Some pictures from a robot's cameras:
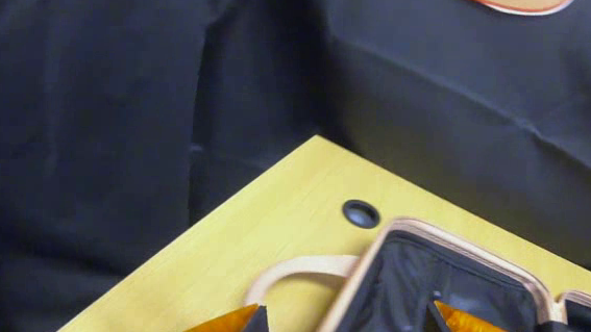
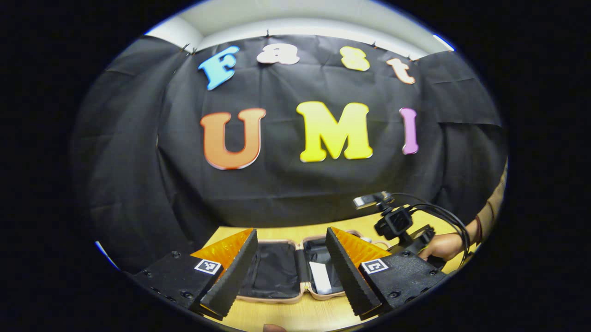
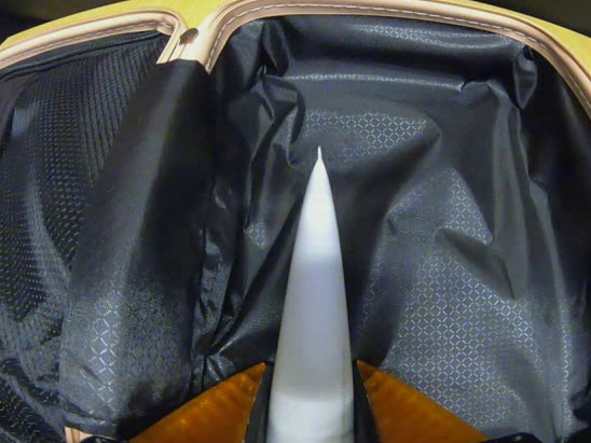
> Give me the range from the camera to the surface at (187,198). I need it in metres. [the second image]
0.553 metres
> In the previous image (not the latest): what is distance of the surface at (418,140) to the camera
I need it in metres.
0.619 metres
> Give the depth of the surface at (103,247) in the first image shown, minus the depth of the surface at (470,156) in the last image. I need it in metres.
0.367 metres
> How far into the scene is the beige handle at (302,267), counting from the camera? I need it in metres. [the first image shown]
0.283 metres
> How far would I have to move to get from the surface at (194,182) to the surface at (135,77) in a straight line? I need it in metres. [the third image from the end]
0.261 metres
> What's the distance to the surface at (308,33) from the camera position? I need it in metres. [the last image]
0.169 metres
